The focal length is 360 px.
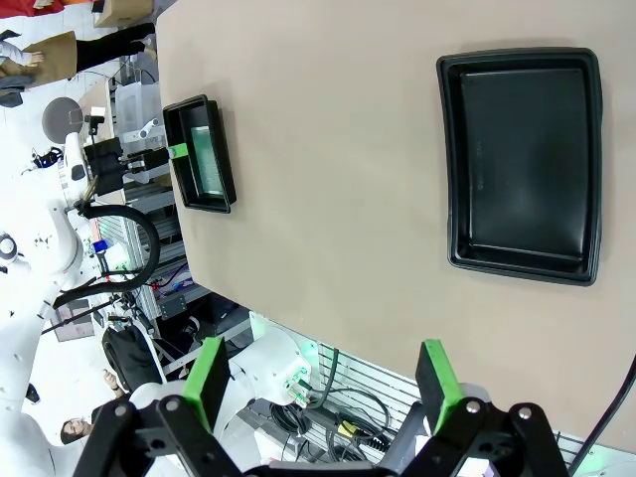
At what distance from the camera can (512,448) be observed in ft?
0.279

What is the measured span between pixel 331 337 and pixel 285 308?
9.5 cm

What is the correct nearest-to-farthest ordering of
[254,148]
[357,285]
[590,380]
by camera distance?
[590,380] → [357,285] → [254,148]

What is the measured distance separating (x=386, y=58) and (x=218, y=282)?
53.6 centimetres

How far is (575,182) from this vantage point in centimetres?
24.1

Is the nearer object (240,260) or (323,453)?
(240,260)

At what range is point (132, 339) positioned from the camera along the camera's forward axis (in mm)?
1646

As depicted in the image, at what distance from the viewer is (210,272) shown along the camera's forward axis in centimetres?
70.8

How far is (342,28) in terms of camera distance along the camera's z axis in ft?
1.110

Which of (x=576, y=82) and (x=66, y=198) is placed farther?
(x=66, y=198)

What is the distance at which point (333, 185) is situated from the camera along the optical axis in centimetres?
42.3

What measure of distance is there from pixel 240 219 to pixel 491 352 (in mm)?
423

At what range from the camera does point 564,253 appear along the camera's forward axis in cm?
26.5

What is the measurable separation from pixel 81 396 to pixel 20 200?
272.4 centimetres

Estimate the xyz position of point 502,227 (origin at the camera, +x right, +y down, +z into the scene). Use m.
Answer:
(0.173, -0.020, 0.302)

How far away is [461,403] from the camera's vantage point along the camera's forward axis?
0.098 meters

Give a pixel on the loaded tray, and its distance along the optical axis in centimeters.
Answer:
(199, 154), 59.5 centimeters

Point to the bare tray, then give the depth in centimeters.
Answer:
[522, 158], 26.9 centimeters

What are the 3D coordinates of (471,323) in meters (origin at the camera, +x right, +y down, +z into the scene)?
(0.167, 0.081, 0.355)
